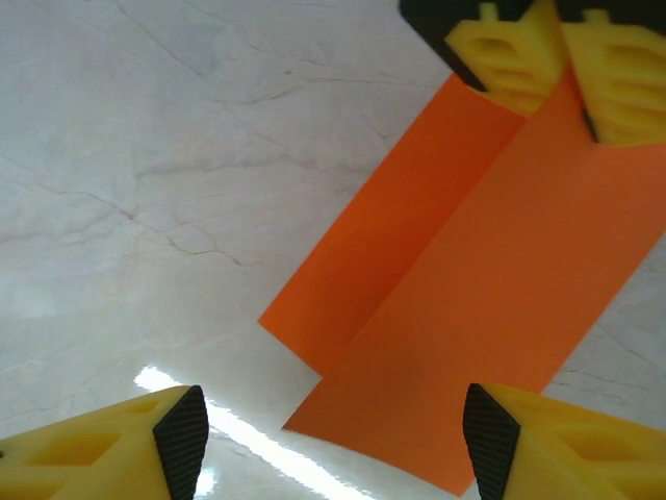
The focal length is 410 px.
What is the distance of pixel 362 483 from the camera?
146 millimetres

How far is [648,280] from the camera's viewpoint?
14.3 cm

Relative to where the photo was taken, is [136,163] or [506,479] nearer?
[506,479]

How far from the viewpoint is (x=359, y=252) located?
156mm

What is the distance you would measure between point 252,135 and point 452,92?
0.082 m

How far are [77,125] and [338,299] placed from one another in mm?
139

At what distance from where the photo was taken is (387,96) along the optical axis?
6.45 inches

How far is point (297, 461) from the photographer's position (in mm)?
150

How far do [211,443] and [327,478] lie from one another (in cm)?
4.5

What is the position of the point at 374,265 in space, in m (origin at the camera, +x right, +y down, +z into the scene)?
(0.017, 0.005, 0.155)

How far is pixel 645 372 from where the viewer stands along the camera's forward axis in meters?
0.139

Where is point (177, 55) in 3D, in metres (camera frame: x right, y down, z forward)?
(-0.066, -0.086, 0.178)

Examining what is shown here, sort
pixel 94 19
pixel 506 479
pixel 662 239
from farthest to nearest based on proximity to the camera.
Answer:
pixel 94 19 > pixel 662 239 > pixel 506 479

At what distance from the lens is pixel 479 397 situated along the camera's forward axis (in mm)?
84

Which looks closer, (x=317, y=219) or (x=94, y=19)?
(x=317, y=219)

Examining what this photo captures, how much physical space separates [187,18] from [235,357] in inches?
5.87

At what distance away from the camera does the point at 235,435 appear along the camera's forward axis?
0.154 metres
